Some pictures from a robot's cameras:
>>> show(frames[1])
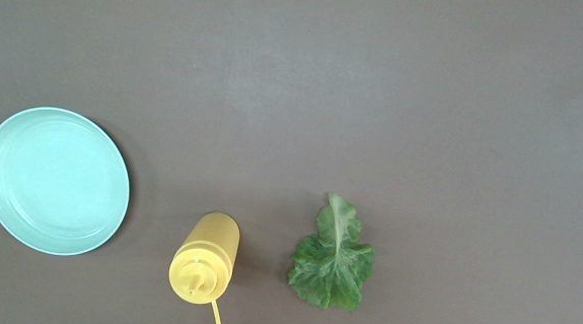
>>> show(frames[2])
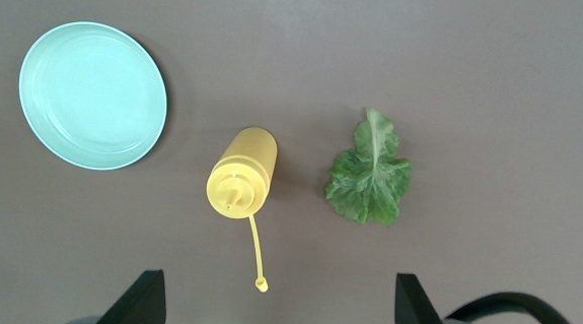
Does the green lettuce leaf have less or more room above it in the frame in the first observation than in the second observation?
More.
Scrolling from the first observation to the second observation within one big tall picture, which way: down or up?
Down.
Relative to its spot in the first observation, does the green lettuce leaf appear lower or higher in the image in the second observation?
Higher.
